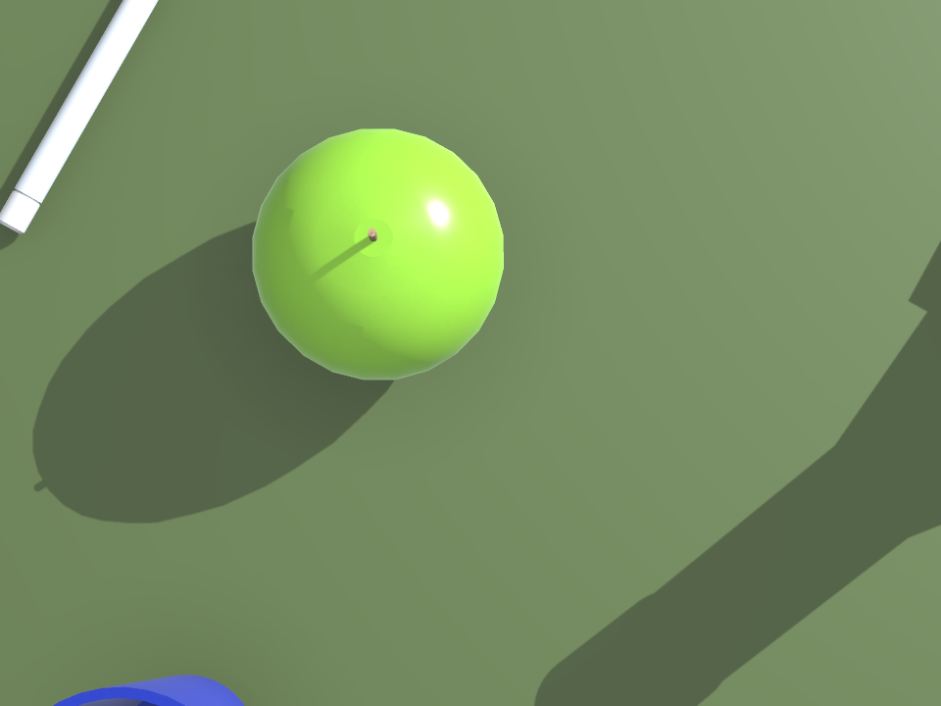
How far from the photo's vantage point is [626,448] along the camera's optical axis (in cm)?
54.9

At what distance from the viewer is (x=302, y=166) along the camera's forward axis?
0.495m

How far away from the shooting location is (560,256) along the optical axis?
1.817 feet

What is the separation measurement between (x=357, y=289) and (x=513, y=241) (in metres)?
0.091

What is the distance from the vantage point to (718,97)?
22.01 inches

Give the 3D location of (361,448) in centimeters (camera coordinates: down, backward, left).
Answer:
(3.3, -54.8, 3.7)

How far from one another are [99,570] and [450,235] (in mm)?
172

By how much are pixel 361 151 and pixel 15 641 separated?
8.09 inches

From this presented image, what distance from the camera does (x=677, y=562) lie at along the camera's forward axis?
54.6 centimetres

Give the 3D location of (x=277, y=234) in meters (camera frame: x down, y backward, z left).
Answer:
(-0.036, -0.489, 0.059)

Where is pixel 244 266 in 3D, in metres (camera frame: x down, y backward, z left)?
(-0.030, -0.552, 0.078)

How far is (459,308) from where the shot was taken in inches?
19.31

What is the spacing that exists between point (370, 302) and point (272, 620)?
0.420 feet

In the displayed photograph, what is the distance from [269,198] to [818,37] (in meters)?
0.204

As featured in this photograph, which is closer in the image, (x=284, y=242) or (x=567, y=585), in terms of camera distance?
(x=284, y=242)

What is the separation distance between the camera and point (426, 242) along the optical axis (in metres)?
0.481

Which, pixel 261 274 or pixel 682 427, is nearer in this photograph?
pixel 261 274

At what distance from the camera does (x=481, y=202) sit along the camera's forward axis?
1.635 ft

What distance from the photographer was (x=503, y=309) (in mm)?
552

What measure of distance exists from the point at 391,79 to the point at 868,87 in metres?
0.167
